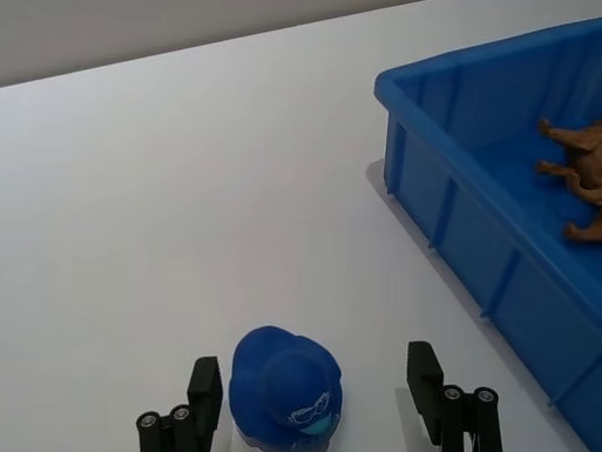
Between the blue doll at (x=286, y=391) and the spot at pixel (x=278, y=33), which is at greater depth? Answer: the spot at pixel (x=278, y=33)
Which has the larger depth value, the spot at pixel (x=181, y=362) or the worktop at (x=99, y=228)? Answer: the worktop at (x=99, y=228)
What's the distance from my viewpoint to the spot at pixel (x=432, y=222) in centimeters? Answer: 24.4 centimeters
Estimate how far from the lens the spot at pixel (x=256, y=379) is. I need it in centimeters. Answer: 17.3 centimeters
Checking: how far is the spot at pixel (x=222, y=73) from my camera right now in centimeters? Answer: 38.0 centimeters
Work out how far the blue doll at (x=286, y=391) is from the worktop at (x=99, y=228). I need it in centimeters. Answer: 17.0 centimeters
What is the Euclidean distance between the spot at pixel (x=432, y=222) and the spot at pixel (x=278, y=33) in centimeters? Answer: 27.1 centimeters
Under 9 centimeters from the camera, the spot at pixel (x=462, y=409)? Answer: no
